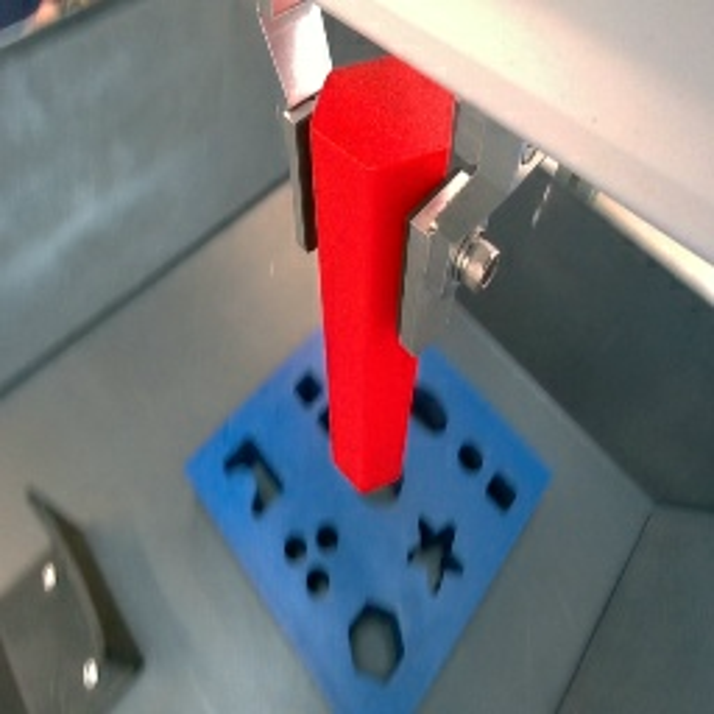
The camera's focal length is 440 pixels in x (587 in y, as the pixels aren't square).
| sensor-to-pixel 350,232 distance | 12.4 centimetres |
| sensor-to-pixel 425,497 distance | 36.7 centimetres |
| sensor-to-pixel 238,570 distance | 38.6 centimetres |
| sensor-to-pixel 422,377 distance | 41.2 centimetres |
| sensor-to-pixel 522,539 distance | 40.3 centimetres |
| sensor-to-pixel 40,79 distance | 45.0 centimetres |
